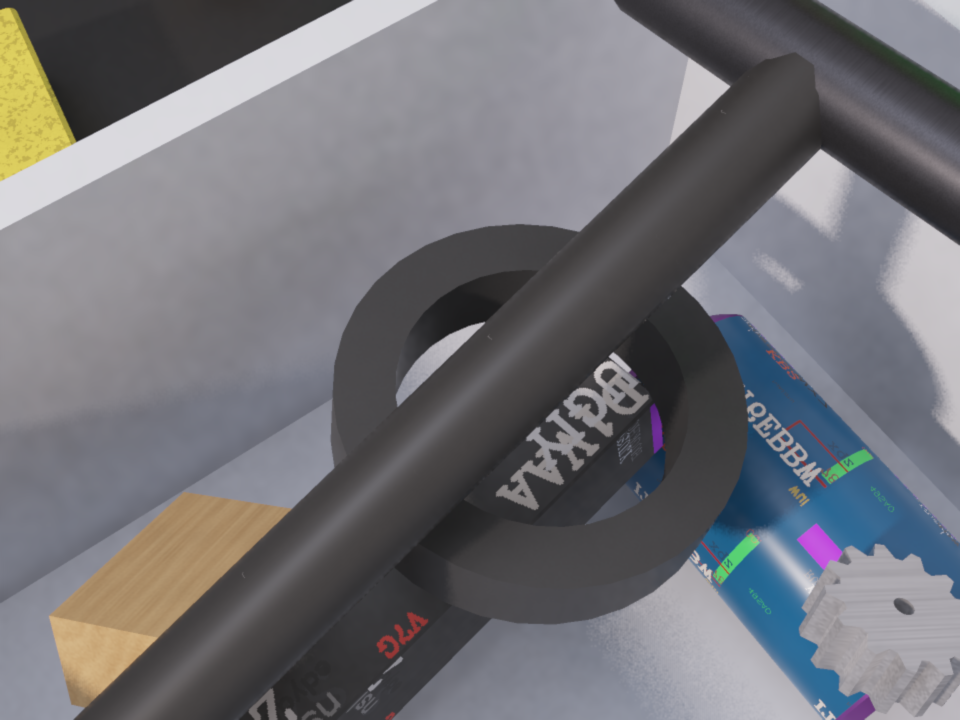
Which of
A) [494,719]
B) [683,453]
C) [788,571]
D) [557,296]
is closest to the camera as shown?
[557,296]

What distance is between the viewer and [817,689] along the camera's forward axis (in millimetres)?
361

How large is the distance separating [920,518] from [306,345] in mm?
199

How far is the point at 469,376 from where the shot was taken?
10.50 inches

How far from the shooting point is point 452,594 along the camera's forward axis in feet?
0.995

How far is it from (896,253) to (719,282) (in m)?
0.098

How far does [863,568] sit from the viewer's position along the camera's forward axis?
32.8 centimetres

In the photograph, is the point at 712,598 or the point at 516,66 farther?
the point at 712,598

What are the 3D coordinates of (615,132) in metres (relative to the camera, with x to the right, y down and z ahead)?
(0.047, -0.079, 0.429)

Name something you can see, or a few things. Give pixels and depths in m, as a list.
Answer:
- gear (886, 629): 0.312 m

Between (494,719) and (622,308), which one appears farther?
(494,719)

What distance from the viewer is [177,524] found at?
32.5 centimetres

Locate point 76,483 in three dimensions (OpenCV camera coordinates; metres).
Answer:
(-0.125, 0.038, 0.385)

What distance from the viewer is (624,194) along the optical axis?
0.912 ft

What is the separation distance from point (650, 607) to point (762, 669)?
1.60 inches

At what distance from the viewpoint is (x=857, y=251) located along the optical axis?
39.9 cm

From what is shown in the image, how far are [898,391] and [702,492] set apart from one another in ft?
0.478

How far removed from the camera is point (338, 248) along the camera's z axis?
376 millimetres
